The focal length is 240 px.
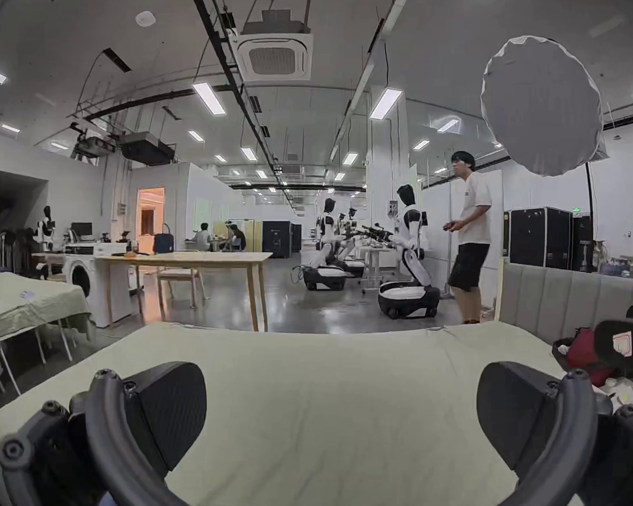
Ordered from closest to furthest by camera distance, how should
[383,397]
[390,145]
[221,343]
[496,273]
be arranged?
[383,397], [221,343], [496,273], [390,145]

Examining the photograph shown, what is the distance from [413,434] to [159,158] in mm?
7937

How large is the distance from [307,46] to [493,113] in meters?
2.407

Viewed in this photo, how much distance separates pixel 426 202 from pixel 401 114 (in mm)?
3612

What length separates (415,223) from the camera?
2.432 m

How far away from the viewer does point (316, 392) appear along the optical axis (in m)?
0.672

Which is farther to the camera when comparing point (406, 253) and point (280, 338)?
point (406, 253)

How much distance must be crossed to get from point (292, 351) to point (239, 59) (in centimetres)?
344.7

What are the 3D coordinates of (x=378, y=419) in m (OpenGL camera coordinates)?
(0.151, -0.445, -0.525)

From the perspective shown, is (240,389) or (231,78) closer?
(240,389)

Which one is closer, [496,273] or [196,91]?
[496,273]

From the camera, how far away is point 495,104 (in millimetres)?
1025

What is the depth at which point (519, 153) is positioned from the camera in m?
1.048

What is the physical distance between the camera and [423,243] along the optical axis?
11.829 ft

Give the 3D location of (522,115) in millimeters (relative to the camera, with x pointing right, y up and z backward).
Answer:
(1183, 817, -893)

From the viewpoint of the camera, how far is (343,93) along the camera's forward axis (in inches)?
225.94

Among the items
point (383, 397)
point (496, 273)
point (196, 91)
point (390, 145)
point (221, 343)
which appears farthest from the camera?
point (390, 145)

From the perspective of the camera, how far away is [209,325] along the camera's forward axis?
2.389 metres

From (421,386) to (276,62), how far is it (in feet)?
12.034

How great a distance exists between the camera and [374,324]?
2.447 meters

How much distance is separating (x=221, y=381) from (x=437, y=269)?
11.841ft

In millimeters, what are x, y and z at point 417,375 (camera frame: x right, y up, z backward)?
(346, -436, -726)

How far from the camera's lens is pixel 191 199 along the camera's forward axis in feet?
21.471
